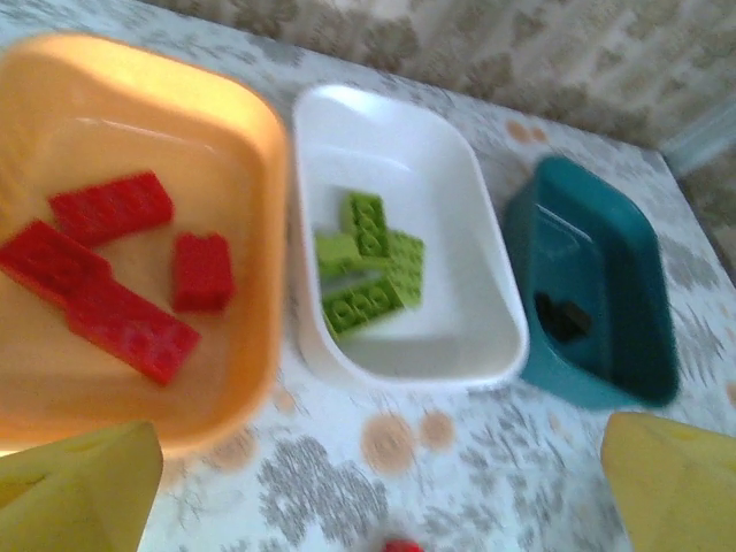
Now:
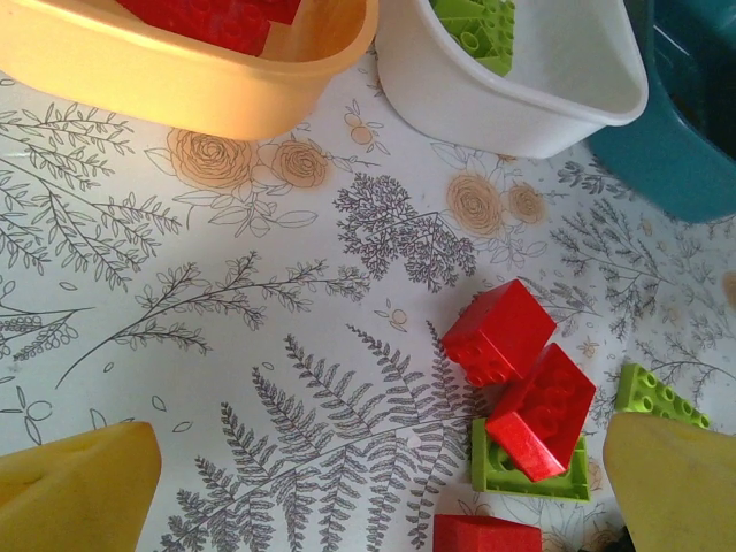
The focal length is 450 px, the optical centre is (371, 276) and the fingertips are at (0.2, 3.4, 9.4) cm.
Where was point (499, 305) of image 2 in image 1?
out of view
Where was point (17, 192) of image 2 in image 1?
out of view
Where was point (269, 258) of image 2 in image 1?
[196, 549]
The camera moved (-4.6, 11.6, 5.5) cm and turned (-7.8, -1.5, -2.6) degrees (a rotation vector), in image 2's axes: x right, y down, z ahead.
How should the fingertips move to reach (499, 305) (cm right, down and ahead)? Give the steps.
In image 1: out of view, so can't triangulate
Estimated depth ≈ 20.9 cm
Right of the camera = (x − centre x) × depth ÷ focal length = (499 − 371) × 20.9 ÷ 450 = 5.9 cm
Down from the camera = (y − centre y) × depth ÷ focal length = (305 − 276) × 20.9 ÷ 450 = 1.3 cm
From the fingertips = (right, down, depth) − fingertips = (5.9, 1.3, 20.9) − (0.2, 3.4, 9.4) = (5.7, -2.1, 11.5) cm
Between the fingers? no
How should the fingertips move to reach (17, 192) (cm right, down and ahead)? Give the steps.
In image 1: out of view, so can't triangulate
Estimated depth ≈ 16.7 cm
Right of the camera ≈ -13.3 cm
Down from the camera ≈ -3.2 cm
From the fingertips = (right, down, depth) − fingertips = (-13.3, -3.2, 16.7) − (0.2, 3.4, 9.4) = (-13.5, -6.6, 7.3) cm
Between the fingers? no
